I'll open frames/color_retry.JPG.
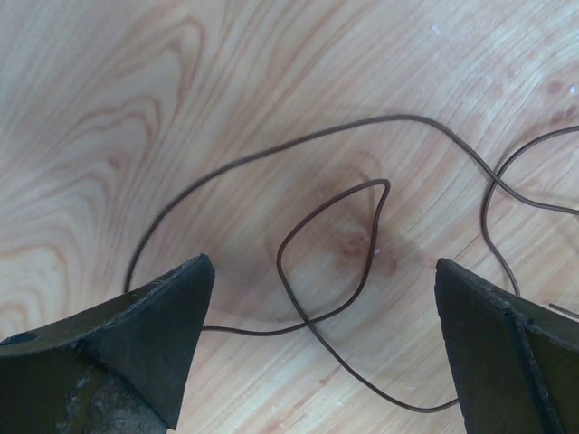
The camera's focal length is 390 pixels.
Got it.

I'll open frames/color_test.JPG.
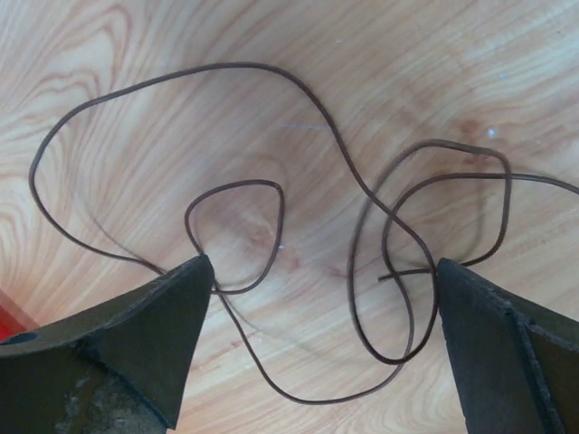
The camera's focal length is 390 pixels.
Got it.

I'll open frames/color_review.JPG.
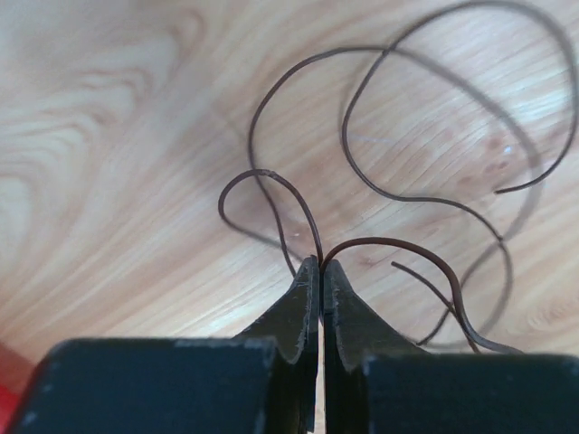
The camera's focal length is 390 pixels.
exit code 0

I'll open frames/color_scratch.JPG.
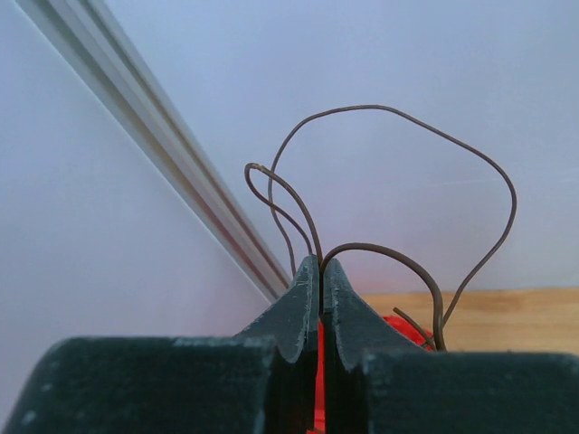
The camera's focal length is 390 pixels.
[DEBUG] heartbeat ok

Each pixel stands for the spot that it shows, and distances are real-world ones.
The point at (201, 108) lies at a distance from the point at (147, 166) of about seven centimetres.
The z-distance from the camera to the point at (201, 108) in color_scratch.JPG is thirty-three centimetres.
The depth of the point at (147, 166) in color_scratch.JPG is thirty-four centimetres.
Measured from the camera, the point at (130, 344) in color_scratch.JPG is four centimetres away.
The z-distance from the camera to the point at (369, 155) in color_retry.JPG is fourteen centimetres.
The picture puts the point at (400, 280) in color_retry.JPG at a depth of sixteen centimetres.
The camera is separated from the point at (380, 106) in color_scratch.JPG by thirty centimetres.
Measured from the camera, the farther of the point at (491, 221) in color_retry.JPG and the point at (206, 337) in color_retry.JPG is the point at (206, 337) in color_retry.JPG.
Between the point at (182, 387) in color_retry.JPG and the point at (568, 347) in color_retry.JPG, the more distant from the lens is the point at (182, 387) in color_retry.JPG.
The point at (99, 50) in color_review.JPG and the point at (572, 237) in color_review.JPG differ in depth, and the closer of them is the point at (99, 50) in color_review.JPG.
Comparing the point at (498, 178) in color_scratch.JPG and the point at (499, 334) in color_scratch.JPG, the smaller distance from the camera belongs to the point at (498, 178) in color_scratch.JPG.
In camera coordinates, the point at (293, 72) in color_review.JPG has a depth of fifteen centimetres.
